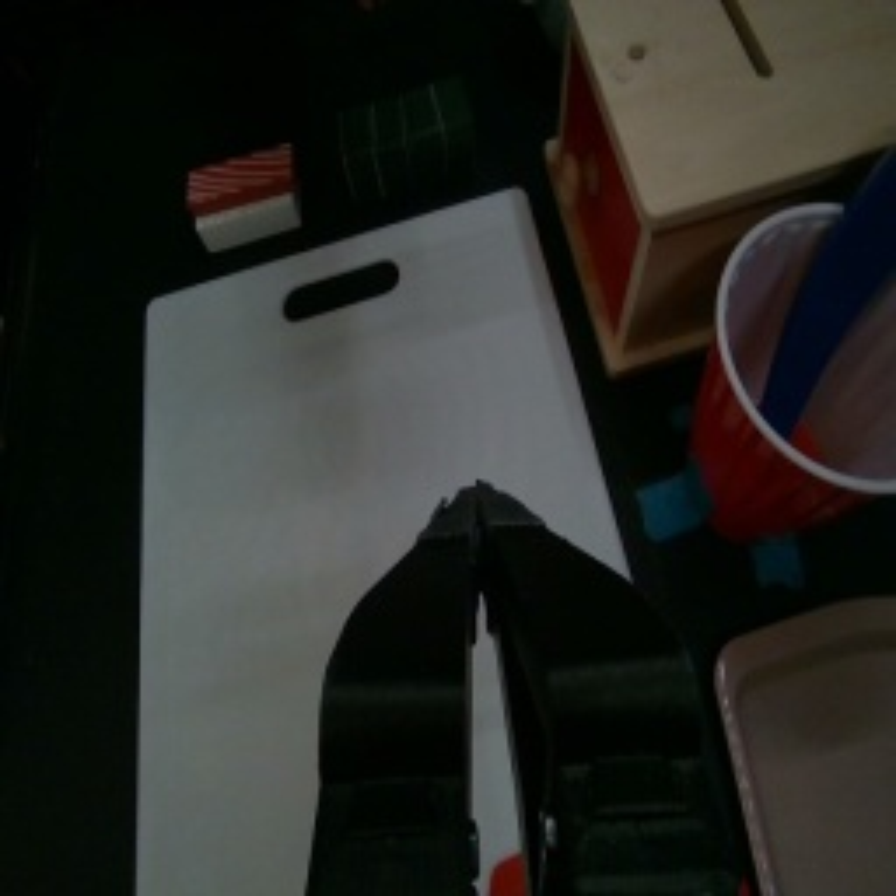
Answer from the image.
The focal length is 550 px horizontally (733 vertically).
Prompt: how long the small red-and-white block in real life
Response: 0.071 metres.

